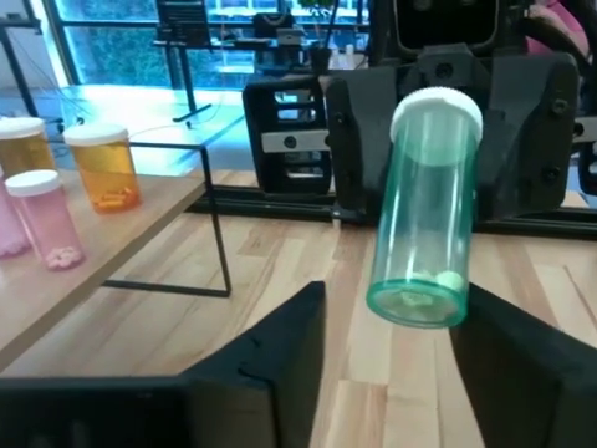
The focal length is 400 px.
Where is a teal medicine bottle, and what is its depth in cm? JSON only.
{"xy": [416, 298], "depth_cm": 8.5}
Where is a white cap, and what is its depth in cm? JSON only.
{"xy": [35, 182], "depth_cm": 24.0}
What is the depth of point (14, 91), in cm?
339.6
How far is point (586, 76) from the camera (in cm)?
16.4
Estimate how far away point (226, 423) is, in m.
0.04
